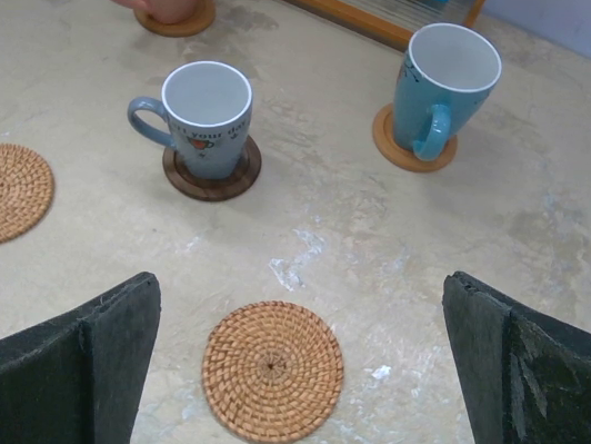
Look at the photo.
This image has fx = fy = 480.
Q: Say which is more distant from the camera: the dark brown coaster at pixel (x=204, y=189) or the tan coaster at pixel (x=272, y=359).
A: dark brown coaster
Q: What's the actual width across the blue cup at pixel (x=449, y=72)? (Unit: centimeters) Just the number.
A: 7.3
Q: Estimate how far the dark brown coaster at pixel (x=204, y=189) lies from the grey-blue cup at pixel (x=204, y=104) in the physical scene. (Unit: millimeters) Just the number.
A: 75
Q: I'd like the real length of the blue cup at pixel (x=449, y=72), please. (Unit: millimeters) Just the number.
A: 120
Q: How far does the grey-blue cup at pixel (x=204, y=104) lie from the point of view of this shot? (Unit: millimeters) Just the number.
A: 398
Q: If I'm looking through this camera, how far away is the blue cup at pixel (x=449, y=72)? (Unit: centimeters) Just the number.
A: 44.4
